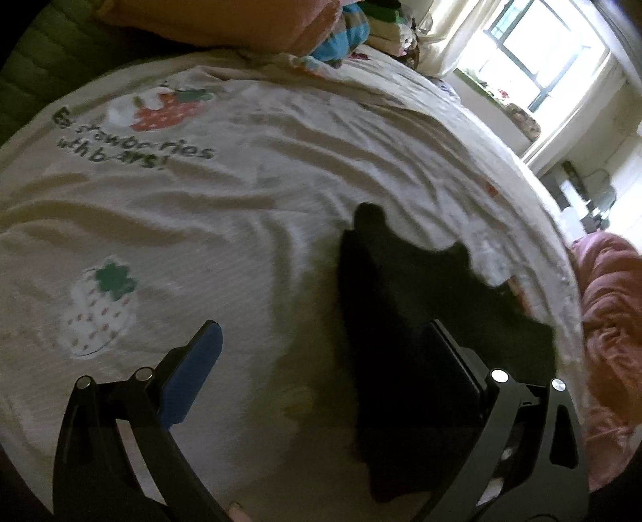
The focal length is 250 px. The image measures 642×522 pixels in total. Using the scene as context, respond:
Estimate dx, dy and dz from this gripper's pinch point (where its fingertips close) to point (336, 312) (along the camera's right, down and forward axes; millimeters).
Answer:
(12, 7, 52)

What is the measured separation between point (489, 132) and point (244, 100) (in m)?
1.464

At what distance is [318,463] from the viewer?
0.386 ft

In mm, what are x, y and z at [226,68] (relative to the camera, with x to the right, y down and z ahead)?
(-151, -303, 293)

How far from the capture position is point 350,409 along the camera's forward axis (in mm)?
148

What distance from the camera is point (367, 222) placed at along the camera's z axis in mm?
229

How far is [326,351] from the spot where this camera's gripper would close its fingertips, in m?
0.046

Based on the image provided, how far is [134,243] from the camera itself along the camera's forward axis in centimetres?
14.1

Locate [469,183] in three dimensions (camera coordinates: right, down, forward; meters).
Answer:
(0.292, -0.143, 0.407)

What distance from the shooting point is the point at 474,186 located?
0.412 metres

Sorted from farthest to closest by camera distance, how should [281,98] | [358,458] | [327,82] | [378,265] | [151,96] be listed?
[327,82] > [281,98] > [151,96] > [378,265] > [358,458]

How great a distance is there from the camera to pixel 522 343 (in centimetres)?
23.7

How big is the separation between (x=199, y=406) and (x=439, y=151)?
0.509 meters

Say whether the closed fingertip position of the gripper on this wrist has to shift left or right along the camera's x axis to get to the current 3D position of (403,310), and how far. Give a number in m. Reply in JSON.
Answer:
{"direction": "right", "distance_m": 0.063}

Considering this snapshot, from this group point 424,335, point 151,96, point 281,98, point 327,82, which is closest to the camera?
point 424,335

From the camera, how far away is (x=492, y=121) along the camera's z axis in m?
1.891

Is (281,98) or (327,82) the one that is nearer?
(281,98)

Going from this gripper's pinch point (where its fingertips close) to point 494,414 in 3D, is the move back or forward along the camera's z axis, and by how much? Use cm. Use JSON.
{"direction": "back", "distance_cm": 8.5}

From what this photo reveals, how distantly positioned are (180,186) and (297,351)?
0.521 feet

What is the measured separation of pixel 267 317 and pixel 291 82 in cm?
36.8

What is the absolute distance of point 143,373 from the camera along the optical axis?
0.204ft

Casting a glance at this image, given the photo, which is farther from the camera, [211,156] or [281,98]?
[281,98]

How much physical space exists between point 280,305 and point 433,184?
11.66 inches

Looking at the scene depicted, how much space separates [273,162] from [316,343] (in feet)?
0.568

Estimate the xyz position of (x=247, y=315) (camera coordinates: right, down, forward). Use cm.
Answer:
(-4.8, 3.9, 15.5)

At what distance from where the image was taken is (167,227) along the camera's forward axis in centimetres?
15.6
